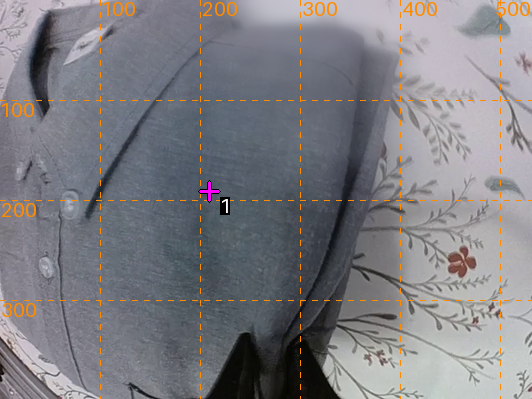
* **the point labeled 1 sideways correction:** 2.0 cm to the left
